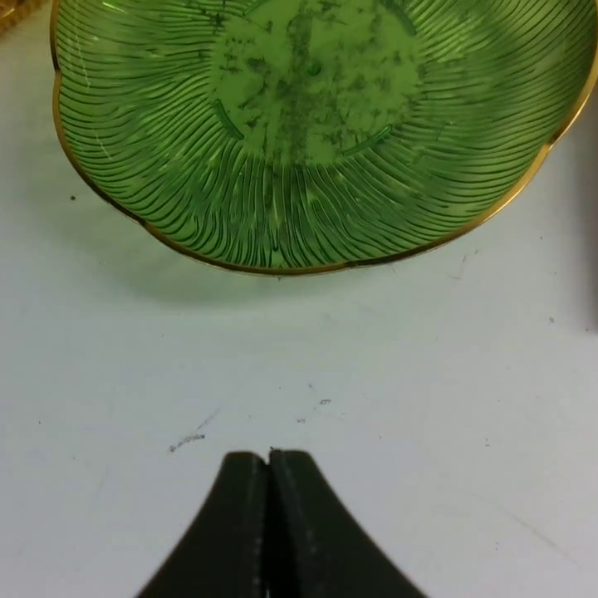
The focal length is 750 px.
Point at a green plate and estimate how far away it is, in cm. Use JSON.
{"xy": [311, 134], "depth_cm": 37.0}
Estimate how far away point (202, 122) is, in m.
0.379
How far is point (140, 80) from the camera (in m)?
0.380
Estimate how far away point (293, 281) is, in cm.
34.9
